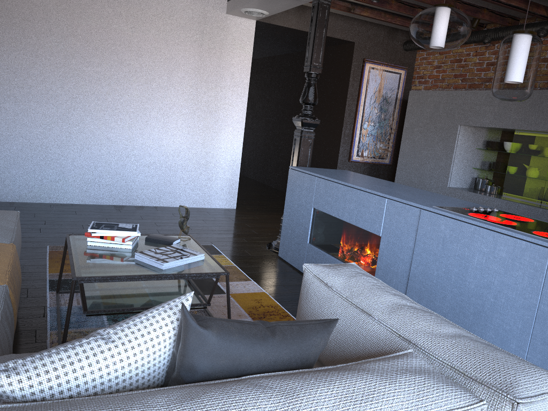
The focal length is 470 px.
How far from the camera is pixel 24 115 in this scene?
510 cm

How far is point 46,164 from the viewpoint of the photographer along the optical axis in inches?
208

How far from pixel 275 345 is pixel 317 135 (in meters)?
6.49

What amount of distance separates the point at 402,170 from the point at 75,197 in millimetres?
4082

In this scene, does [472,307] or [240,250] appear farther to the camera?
[240,250]

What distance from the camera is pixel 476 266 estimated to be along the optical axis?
2.36 meters

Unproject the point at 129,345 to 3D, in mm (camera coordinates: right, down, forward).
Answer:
(-318, 302, 1042)

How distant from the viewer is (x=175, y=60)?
18.5 feet

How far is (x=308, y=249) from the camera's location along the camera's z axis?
3.84 meters

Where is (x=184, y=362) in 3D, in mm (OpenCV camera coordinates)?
(-202, 346, 1070)

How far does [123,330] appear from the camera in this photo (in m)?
1.06

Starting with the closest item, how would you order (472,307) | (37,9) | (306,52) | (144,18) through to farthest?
1. (472,307)
2. (306,52)
3. (37,9)
4. (144,18)

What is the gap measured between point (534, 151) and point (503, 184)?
0.49m

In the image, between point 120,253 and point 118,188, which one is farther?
point 118,188

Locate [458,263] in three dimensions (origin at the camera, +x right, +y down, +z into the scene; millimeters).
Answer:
(956, 282, 2460)

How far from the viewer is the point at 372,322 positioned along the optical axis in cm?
153

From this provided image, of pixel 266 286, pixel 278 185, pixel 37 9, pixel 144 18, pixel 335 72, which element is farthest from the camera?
pixel 278 185

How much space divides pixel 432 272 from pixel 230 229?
288 cm

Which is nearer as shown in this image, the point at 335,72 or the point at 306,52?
the point at 306,52

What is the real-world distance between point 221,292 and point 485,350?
2.20 meters

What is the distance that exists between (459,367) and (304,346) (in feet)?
1.37

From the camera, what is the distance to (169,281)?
9.35ft

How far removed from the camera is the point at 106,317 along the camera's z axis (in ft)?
8.83
